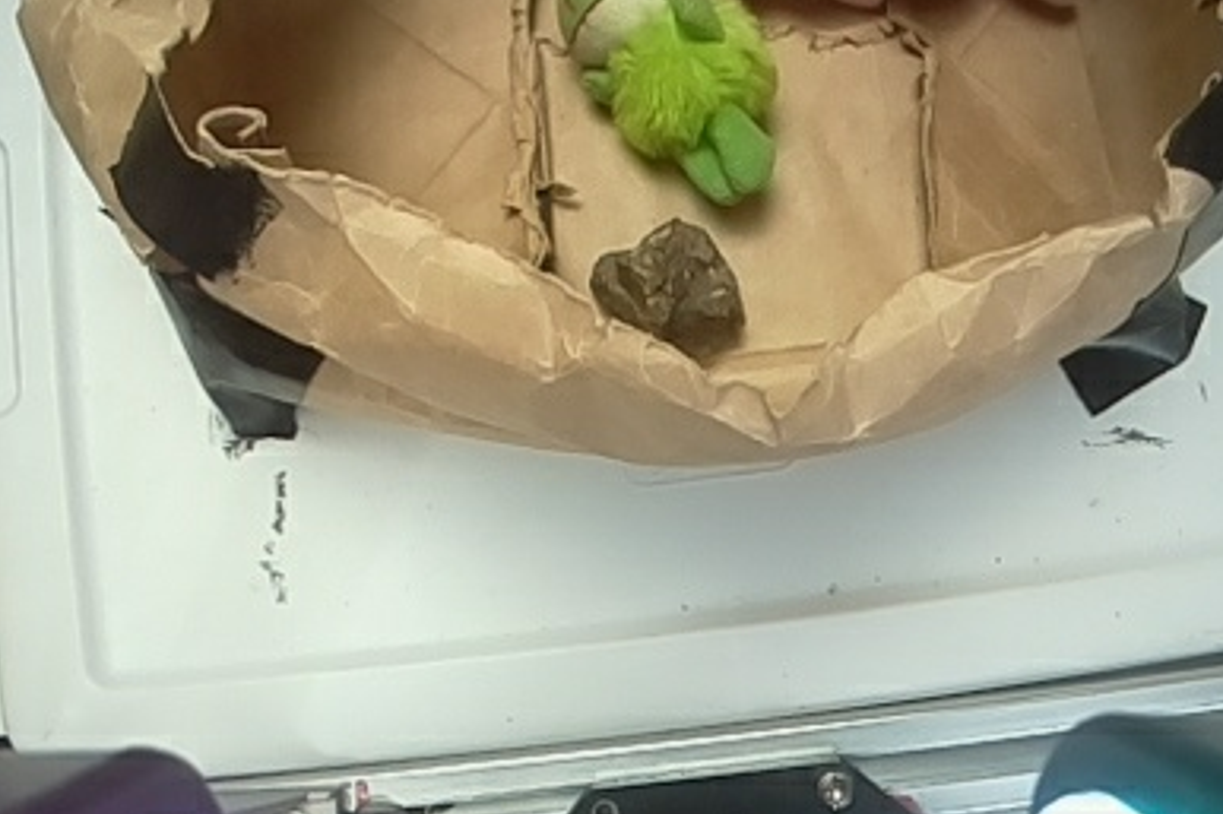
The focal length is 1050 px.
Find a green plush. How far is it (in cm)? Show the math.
Pixel: (670, 52)
Opposite edges: (618, 130), (734, 1)
Size in the image = √((734 - 618)² + (130 - 1)²) = 173 px
True size ≈ 4.3 cm
Depth = focal length × true size / size in the image = 1050 × 4.3 / 173 = 26.1 cm
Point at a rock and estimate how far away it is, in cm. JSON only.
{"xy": [670, 286], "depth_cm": 26.4}
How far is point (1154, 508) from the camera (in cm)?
28.3
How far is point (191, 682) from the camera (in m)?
0.282
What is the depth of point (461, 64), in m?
0.292
